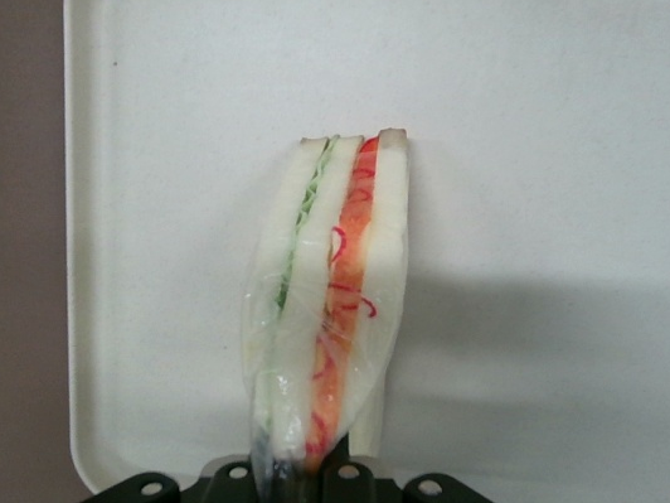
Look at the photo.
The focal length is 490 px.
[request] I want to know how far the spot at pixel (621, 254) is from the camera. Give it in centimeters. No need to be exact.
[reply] 21
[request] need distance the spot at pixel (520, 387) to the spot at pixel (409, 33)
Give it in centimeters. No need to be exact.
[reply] 16
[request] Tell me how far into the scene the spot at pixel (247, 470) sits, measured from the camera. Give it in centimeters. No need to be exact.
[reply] 12
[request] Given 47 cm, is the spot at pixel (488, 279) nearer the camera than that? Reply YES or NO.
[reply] YES
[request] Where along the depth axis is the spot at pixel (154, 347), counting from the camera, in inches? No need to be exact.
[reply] 9
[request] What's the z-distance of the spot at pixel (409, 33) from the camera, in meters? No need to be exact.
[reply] 0.20
